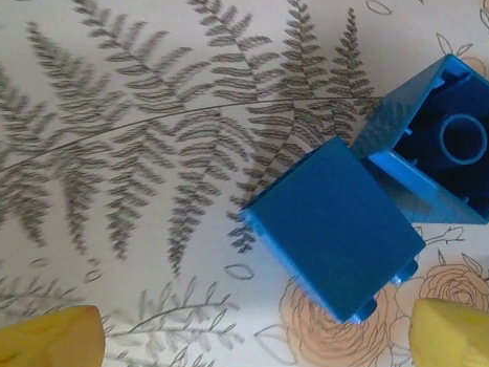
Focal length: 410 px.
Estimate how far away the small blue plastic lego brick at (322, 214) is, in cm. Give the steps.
Real span ≈ 3.9 cm
Opposite edges: (287, 172), (382, 286)
Span in the image = √((382 - 287)² + (286 - 172)²) = 148 px
Distance from the camera = focal length · real span / span in the image = 410 · 3.9 / 148 = 10.8 cm
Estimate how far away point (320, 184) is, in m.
0.107
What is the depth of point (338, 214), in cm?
10.6
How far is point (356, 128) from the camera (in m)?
0.143
